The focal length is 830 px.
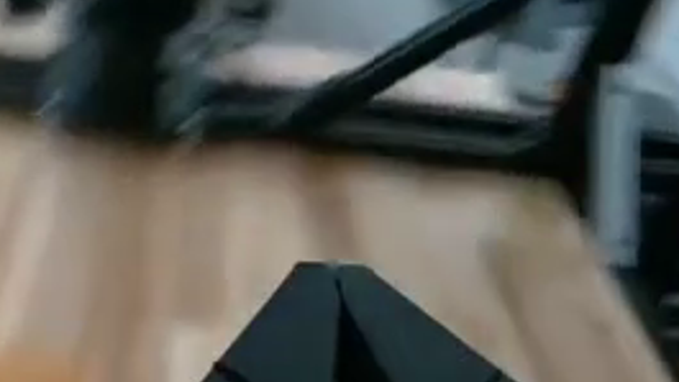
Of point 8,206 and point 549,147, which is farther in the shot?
point 549,147

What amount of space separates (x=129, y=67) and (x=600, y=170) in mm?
374

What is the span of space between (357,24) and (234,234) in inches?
90.72

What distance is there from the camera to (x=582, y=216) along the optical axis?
69.3cm

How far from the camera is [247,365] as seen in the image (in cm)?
7.6

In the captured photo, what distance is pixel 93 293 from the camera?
49.6 centimetres

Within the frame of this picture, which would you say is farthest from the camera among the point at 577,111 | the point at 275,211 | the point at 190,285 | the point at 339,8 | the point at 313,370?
the point at 339,8

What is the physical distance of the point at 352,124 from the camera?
2.283 ft

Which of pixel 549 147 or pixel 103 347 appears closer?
pixel 103 347

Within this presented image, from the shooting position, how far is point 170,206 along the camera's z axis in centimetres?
58.4

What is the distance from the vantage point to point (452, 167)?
71.4cm

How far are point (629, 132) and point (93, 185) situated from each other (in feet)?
1.353

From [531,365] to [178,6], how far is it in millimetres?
309

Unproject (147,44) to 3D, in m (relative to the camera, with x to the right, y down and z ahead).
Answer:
(-0.143, -0.108, 0.603)

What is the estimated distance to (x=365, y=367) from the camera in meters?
0.084

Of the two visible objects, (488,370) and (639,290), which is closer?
(488,370)

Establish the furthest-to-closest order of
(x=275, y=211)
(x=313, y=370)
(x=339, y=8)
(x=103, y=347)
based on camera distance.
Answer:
(x=339, y=8)
(x=275, y=211)
(x=103, y=347)
(x=313, y=370)

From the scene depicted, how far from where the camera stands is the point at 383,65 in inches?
25.90

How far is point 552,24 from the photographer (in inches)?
26.43

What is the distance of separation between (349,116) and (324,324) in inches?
24.42

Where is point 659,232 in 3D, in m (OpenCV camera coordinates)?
(0.283, 0.036, 0.773)

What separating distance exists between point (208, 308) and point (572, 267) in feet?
0.920

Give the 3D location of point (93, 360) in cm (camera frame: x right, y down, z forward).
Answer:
(-13.8, 9.5, 45.5)
